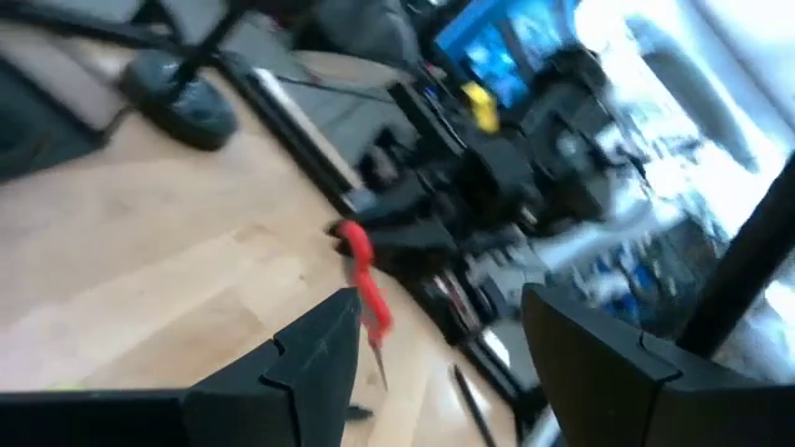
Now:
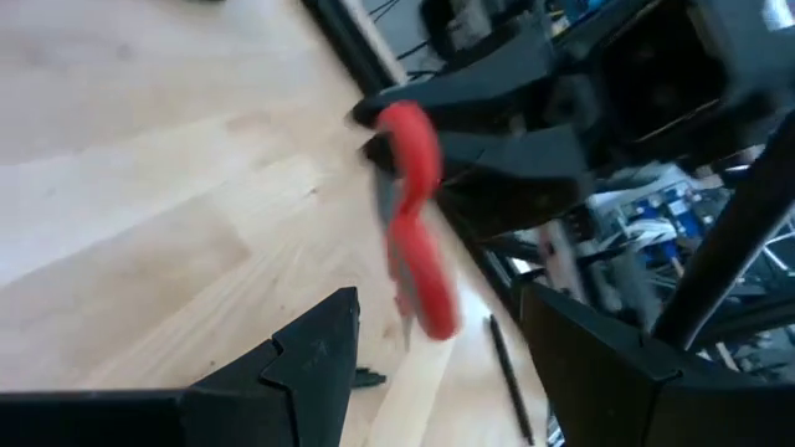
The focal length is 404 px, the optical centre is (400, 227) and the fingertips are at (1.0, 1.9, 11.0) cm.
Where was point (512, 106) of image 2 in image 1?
[414, 210]
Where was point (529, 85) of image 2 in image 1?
[420, 200]
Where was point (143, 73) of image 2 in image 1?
[180, 208]
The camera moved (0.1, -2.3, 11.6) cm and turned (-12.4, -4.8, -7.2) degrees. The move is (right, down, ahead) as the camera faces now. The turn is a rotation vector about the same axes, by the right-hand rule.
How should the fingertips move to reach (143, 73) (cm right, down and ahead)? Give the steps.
In image 1: (180, 208)
Lens distortion: small
Without the rotation = (180, 208) rotated by (12.4, 4.8, 7.2) degrees = (224, 95)
Shift in x = 224 − 143 = 81 px
Pixels from centre = 224 − 400 = -176 px
Depth = (focal length × move right − pixels from centre × move ahead) ÷ shift = (404 × 0.1 − (-176) × 11.6) ÷ 81 = (40.4 − (-2041.6)) ÷ 81 = 2082 ÷ 81 = 25.7 cm
Right of the camera ≈ -16.6 cm
Down from the camera ≈ -9.9 cm
Offset = (right, down, depth) − fingertips = (-16.6, -9.9, 25.7) − (1.0, 1.9, 11.0) = (-17.6, -11.8, 14.7) cm
Between the fingers? no
